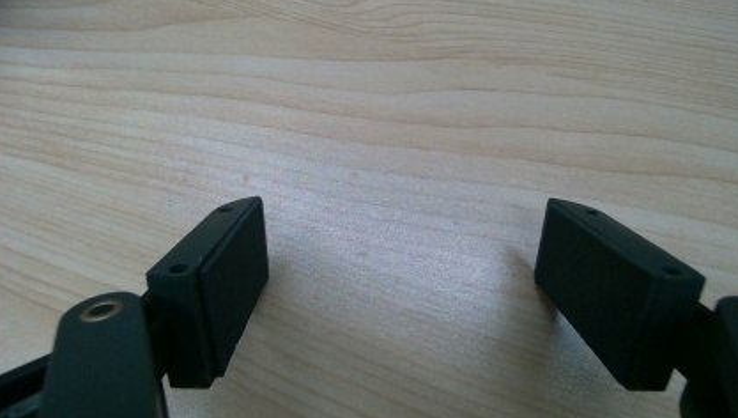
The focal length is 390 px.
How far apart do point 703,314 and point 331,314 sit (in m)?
0.073

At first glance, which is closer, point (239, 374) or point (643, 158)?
point (239, 374)

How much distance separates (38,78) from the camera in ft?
0.445

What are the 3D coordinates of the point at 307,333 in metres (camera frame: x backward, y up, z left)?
(-0.094, -0.031, 0.015)

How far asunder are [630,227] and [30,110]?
0.193 meters

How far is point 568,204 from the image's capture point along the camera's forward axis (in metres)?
0.083

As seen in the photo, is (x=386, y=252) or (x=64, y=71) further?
(x=64, y=71)

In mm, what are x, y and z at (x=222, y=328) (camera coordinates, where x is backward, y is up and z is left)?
(-67, -21, 26)

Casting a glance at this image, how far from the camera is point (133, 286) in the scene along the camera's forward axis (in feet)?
0.330

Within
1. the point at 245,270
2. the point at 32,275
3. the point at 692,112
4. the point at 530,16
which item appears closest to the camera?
the point at 245,270

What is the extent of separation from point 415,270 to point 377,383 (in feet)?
0.096

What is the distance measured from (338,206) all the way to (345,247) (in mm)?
13

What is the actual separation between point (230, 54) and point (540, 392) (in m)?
0.144

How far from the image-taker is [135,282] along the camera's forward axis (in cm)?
10.1

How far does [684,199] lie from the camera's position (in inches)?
4.41

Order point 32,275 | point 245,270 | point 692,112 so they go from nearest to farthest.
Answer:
point 245,270, point 32,275, point 692,112

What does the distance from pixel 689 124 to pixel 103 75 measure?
20.2cm

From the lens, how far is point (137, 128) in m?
0.125

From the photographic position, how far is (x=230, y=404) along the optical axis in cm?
8.6

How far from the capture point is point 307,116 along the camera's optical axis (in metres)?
0.127

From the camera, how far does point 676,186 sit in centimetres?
11.4

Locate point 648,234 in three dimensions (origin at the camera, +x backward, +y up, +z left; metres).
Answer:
(-0.106, -0.007, -0.078)

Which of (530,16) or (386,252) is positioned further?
(530,16)
